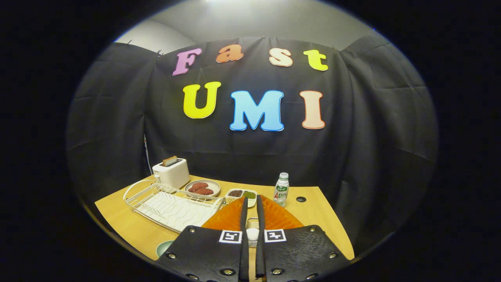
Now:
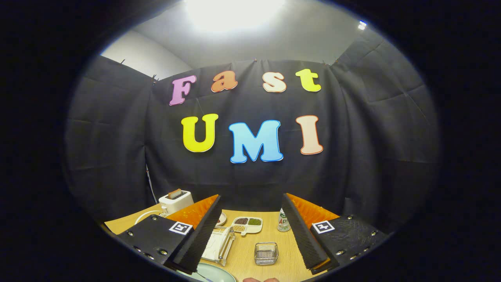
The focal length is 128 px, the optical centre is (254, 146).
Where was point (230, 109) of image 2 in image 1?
[233, 78]
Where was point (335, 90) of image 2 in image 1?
[342, 72]
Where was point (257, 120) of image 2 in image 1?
[260, 90]
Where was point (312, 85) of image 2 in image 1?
[319, 64]
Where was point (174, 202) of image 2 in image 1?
[167, 170]
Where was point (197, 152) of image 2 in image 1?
[197, 118]
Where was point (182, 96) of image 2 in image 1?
[186, 67]
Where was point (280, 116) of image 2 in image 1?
[283, 88]
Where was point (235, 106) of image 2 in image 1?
[239, 76]
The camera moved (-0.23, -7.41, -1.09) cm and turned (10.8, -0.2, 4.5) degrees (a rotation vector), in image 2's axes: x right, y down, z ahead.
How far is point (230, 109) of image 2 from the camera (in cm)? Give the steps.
Match in image 1: (233, 78)
Lens distortion: too large to triangulate
Depth by eye ≈ 85.5 cm
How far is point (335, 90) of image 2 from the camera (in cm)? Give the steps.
Match in image 1: (342, 72)
Lens distortion: too large to triangulate
Depth by eye ≈ 77.5 cm
